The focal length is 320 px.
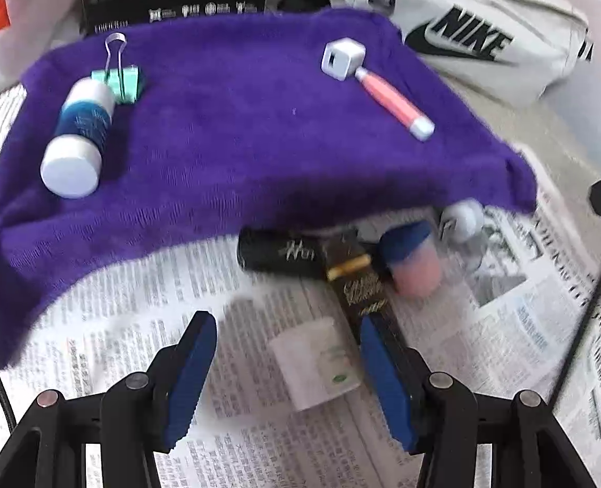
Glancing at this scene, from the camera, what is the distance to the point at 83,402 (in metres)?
0.066

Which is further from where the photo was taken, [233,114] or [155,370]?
[233,114]

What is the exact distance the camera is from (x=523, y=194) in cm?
20.6

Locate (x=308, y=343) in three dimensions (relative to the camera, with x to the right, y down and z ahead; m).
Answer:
(0.004, 0.046, 0.144)

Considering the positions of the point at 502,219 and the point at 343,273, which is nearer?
the point at 343,273

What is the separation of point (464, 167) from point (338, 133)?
0.090 m

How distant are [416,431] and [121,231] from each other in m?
0.132

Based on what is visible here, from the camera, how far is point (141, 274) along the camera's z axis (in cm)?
14.5

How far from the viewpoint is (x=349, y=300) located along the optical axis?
0.139 m

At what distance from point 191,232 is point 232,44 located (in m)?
0.201

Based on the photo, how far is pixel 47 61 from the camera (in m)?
0.169

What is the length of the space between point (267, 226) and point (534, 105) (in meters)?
0.477

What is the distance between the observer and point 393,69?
0.267 metres

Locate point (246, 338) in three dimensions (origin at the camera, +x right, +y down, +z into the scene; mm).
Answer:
(-24, 43, 141)

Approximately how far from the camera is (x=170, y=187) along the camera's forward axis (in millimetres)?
168

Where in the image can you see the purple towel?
[242, 146]

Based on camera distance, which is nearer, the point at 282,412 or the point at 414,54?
the point at 282,412

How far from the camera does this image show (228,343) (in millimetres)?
138
